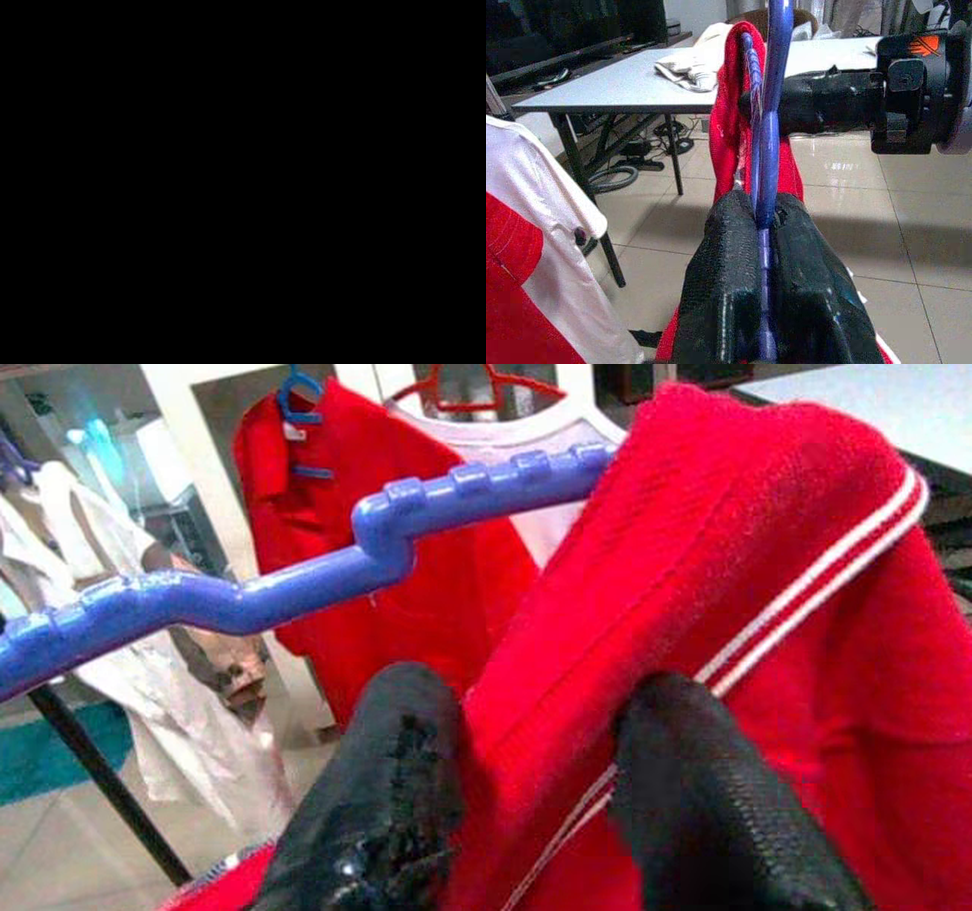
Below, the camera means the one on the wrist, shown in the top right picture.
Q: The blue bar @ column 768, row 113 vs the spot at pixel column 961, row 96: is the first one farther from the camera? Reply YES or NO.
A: NO.
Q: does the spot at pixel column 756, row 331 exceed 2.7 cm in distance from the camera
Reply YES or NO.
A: YES.
